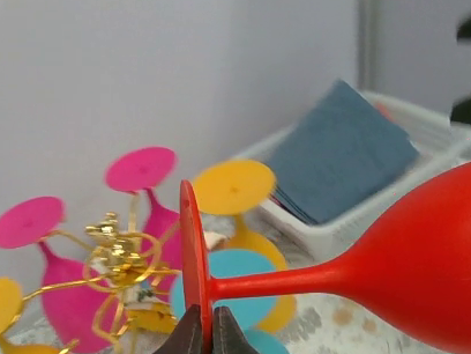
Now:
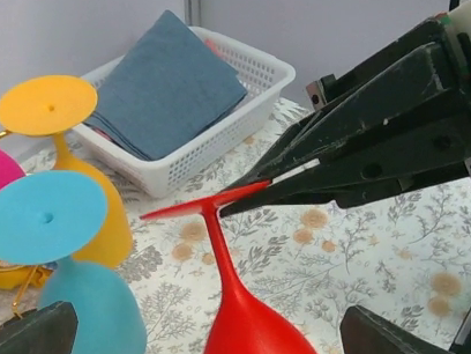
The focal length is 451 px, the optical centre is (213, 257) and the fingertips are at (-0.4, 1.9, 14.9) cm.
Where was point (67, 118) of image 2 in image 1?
[248, 199]
